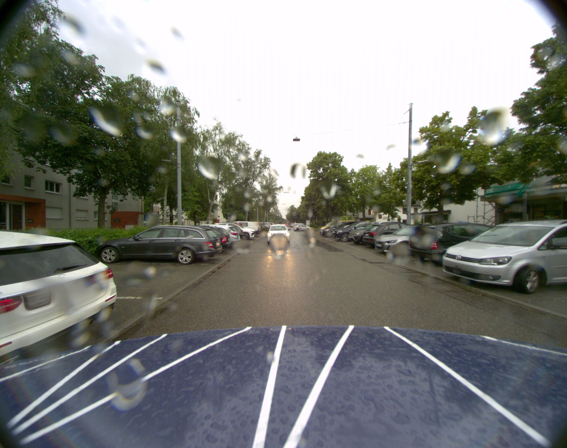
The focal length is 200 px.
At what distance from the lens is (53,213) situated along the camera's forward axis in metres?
20.5

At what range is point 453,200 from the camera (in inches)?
699

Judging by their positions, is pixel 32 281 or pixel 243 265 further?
pixel 243 265

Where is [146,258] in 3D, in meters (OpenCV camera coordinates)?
(-5.08, 1.17, 7.35)

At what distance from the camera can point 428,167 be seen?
16.2 metres

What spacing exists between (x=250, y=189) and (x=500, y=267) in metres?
34.4

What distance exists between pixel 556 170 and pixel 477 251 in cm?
1232

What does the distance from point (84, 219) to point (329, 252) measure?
30.8m

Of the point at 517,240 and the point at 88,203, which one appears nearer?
the point at 517,240

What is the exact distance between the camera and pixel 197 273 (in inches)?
273

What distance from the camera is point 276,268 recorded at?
7540 millimetres

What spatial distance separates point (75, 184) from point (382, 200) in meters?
34.7

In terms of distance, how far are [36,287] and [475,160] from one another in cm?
2179

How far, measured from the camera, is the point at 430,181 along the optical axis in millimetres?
16417

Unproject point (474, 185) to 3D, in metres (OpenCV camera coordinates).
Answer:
(18.02, -3.89, 18.87)

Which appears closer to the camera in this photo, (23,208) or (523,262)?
(523,262)

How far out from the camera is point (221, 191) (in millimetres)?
32377

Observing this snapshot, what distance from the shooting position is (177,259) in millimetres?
7422

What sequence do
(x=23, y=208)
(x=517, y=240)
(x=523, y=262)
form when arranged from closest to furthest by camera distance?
1. (x=523, y=262)
2. (x=517, y=240)
3. (x=23, y=208)

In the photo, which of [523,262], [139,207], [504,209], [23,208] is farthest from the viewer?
[139,207]

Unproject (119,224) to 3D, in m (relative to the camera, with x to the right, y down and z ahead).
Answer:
(-25.26, -0.18, 30.48)

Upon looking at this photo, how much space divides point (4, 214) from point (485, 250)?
1108 inches

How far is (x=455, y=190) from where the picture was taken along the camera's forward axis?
58.6ft
